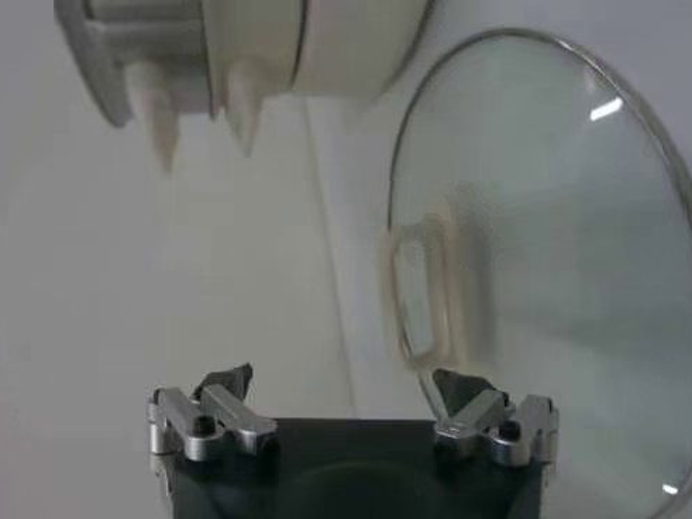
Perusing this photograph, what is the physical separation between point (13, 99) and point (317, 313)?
486 millimetres

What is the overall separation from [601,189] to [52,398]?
645 millimetres

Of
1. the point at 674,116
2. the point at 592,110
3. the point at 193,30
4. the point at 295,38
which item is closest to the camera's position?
the point at 674,116

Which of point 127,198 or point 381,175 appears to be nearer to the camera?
point 381,175

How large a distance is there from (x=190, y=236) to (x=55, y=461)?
1.104 ft

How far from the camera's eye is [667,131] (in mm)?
184

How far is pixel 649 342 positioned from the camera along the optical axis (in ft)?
0.686

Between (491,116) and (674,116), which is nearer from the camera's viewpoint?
(674,116)

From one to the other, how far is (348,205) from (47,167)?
0.395 meters

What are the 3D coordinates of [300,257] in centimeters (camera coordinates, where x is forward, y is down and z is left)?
(64.9, -0.3, 6.4)

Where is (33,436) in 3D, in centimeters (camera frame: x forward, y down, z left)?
(56.8, 22.5, 39.9)

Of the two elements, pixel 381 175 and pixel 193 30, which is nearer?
pixel 193 30

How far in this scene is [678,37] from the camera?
175mm

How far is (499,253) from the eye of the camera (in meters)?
0.290

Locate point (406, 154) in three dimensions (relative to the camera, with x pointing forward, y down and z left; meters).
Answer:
(0.375, -0.084, -0.048)

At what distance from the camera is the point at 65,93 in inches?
23.14

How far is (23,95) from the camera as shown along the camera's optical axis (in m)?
0.576

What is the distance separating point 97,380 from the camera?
0.587 meters

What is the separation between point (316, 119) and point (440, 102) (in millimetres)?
318

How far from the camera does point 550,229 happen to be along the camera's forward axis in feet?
0.816

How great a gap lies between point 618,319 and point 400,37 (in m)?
0.218

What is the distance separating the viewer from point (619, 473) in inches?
9.41

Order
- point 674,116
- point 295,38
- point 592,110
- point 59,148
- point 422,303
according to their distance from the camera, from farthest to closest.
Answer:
point 59,148, point 422,303, point 295,38, point 592,110, point 674,116
